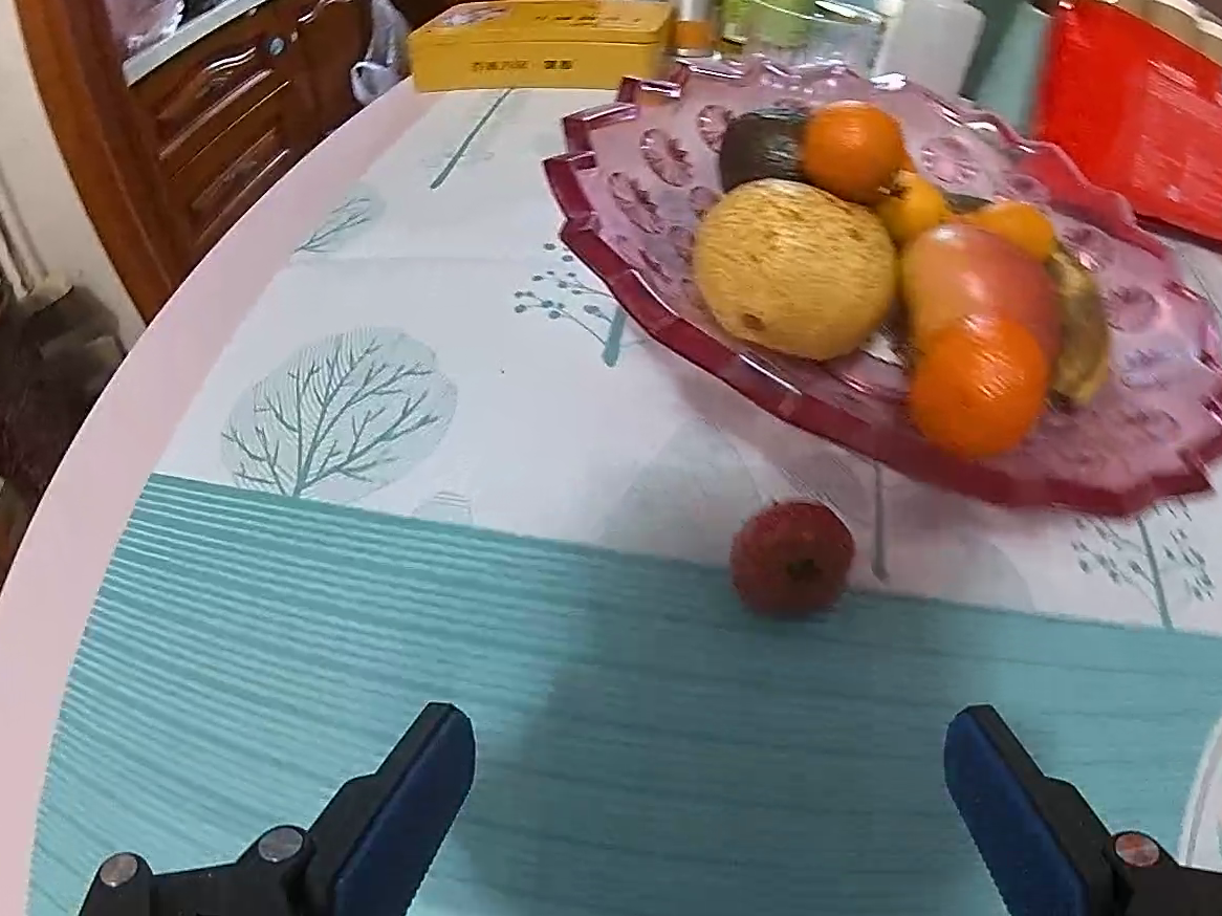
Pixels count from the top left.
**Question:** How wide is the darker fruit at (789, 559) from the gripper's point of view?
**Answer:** 1.3 in

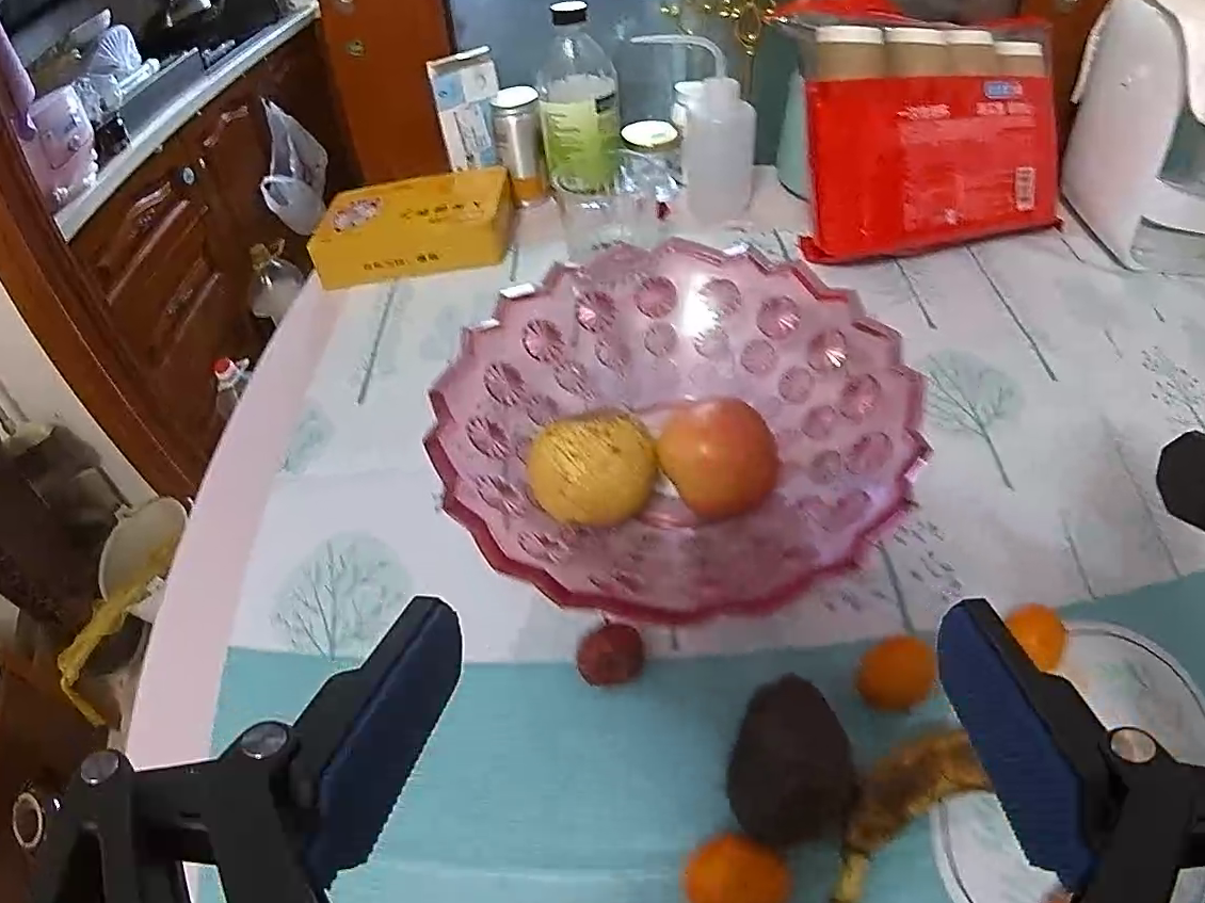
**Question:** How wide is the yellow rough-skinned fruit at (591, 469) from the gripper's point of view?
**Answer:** 2.7 in

